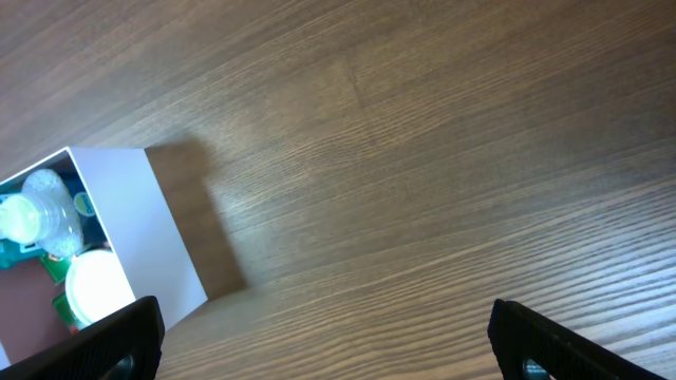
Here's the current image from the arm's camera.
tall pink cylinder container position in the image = No tall pink cylinder container in view
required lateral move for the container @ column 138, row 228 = Left
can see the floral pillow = No
